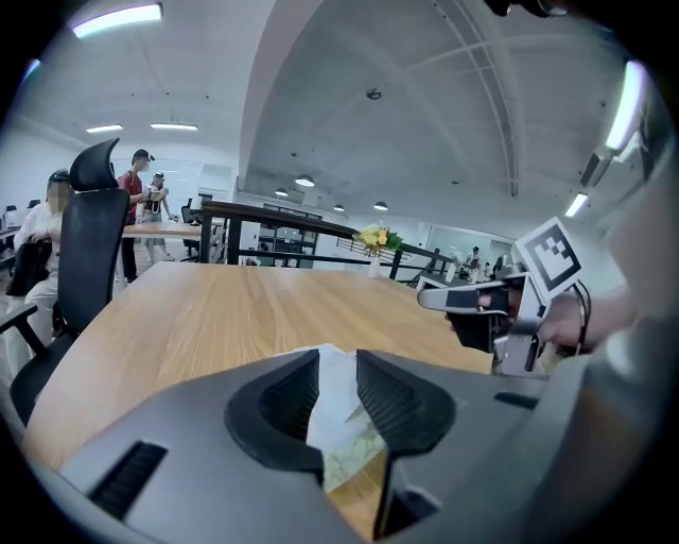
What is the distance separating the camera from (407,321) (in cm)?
45.8

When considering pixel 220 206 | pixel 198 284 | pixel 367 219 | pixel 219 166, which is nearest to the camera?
pixel 198 284

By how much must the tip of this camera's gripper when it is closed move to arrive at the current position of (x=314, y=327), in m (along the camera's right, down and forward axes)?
(-0.059, 0.069, 0.226)

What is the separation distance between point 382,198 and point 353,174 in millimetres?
1502

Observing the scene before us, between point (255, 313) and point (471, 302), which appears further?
point (255, 313)

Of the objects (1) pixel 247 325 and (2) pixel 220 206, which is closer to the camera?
(1) pixel 247 325

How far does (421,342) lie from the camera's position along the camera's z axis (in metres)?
0.353

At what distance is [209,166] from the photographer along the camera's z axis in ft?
10.639

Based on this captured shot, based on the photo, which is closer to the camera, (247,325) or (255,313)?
(247,325)

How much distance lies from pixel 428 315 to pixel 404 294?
7.84 inches

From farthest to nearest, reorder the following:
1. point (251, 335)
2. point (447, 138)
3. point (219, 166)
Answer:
point (219, 166), point (447, 138), point (251, 335)

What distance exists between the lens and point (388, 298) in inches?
25.32

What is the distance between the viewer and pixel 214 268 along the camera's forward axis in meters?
0.526

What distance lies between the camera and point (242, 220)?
72.1 centimetres

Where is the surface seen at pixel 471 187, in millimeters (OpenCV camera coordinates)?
(3957, -2504, 3617)

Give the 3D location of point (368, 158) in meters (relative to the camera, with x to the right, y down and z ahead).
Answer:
(0.871, -3.232, 3.990)

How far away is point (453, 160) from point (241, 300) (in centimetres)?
495.2

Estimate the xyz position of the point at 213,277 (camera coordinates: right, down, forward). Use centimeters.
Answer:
(-40.3, 2.0, 44.4)

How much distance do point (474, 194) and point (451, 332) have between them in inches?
215.83

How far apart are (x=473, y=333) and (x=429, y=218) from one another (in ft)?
19.082

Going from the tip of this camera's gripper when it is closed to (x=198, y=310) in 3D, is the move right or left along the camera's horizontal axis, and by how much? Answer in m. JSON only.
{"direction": "left", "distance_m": 0.306}

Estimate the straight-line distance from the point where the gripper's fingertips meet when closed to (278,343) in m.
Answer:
0.204

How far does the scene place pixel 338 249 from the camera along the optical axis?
8252 millimetres

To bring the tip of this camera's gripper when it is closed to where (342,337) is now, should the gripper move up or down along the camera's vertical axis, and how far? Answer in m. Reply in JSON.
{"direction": "down", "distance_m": 0.085}

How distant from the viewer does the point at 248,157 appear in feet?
8.325

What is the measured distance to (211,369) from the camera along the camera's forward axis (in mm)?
168

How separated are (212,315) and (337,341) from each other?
267mm
